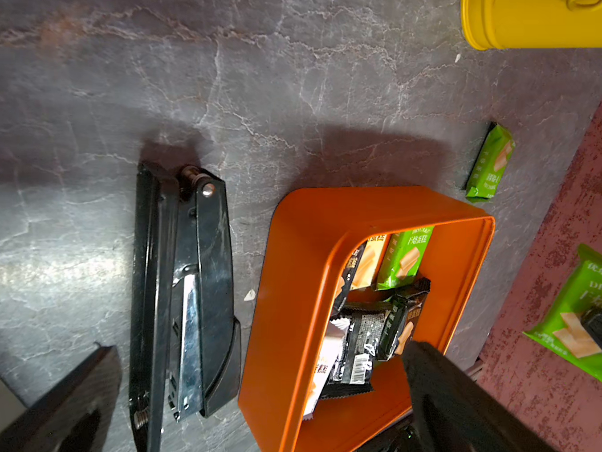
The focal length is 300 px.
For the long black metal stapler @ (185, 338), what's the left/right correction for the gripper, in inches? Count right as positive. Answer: -1.6
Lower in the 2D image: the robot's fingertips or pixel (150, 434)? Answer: pixel (150, 434)
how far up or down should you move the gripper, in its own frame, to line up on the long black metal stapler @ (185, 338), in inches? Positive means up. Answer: -1.9
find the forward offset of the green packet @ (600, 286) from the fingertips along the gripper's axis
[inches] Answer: 3.5
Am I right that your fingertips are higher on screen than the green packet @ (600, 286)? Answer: no
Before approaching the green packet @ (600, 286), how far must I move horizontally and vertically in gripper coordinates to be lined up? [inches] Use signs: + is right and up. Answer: [+8.9, -2.3]
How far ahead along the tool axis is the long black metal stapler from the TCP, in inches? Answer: 1.7
